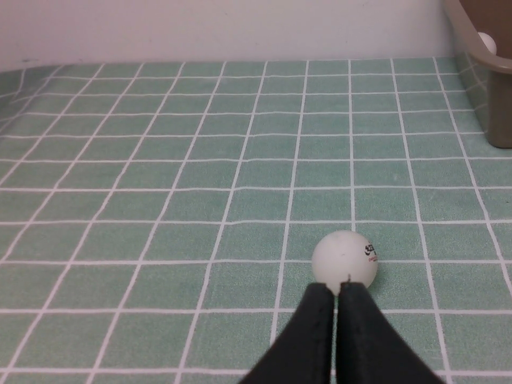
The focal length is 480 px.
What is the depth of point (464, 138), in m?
0.408
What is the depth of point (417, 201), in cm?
34.7
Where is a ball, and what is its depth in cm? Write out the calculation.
Location: (345, 255)
Endpoints: (312, 269), (375, 252)
Apparent size = sqrt((375 - 312)^2 + (269 - 252)^2) = 65 px
True size ≈ 3.8 cm
Depth = focal length * true size / apparent size = 480 * 3.8 / 65 = 28.1 cm
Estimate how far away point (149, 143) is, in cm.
41.6
